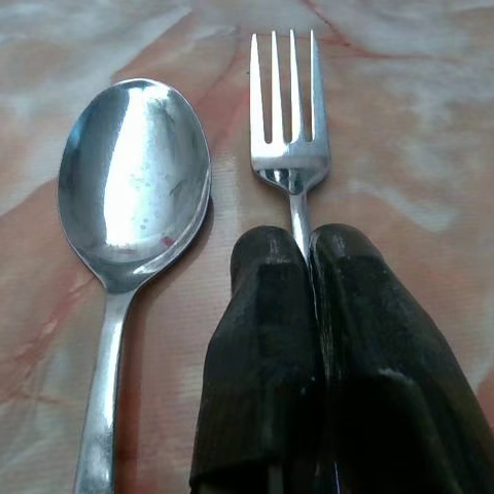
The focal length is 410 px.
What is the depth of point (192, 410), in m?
0.087
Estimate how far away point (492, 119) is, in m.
0.138
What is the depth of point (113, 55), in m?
0.157
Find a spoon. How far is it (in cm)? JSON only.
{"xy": [134, 179], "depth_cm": 10.5}
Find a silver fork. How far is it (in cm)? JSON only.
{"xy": [294, 165], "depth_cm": 12.1}
